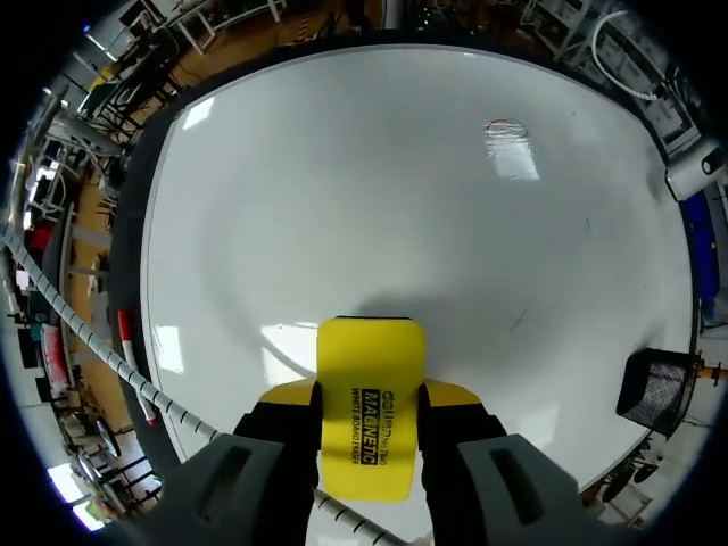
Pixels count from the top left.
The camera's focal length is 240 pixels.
Estimate the distance that separates the surface at (362,189) and the yellow eraser located at (370,403). A rough figure will do. Write numbers in words. -> Fourteen centimetres.
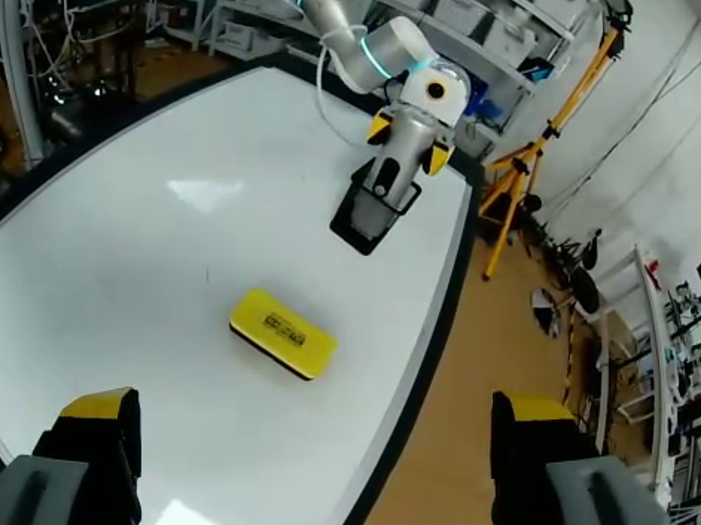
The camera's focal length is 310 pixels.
Estimate the distance that separates the surface at (128,298) and the eraser located at (282,330). A rough figure will do. Write numbers in words. -> Eighteen centimetres.
